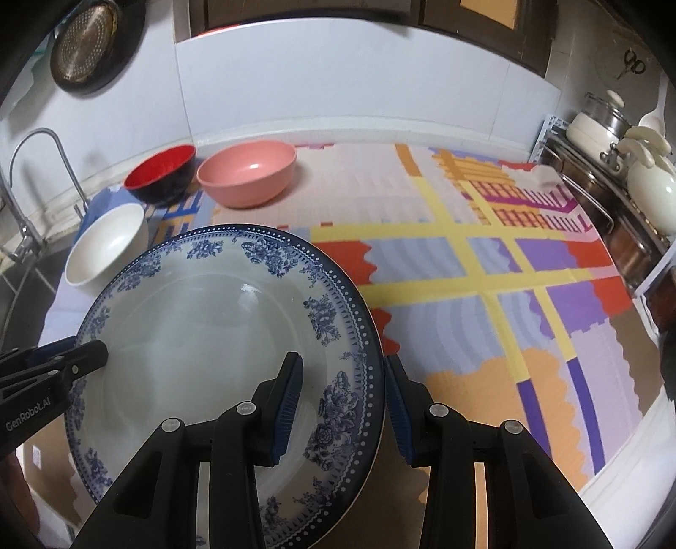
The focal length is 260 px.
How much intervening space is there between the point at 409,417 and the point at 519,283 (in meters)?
0.259

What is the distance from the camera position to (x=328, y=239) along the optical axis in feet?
0.897

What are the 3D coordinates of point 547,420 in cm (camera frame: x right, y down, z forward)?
(18.6, 11.8, 15.8)

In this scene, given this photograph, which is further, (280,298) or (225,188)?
(225,188)

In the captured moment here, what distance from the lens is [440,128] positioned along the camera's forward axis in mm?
405

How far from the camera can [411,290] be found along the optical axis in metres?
0.239

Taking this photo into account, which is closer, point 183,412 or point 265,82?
point 183,412

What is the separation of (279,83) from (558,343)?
521mm

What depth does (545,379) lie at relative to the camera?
18.2cm

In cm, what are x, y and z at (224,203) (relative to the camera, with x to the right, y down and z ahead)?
(-14.1, -10.6, 28.0)

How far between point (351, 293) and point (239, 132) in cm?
39.9

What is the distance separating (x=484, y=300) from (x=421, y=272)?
72 mm

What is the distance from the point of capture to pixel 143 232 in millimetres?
218

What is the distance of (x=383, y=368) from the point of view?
113 millimetres

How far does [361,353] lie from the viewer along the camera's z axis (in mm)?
119

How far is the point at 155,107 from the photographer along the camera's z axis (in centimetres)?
27.1

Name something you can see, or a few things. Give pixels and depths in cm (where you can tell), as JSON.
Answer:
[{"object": "floral plate", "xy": [220, 338], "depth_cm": 14.4}, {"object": "strainer", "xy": [85, 42]}, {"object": "white bowl", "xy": [106, 245]}, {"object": "patterned mat", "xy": [486, 275], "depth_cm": 25.5}, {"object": "white kettle", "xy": [647, 178]}]

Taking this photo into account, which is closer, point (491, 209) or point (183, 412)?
point (183, 412)
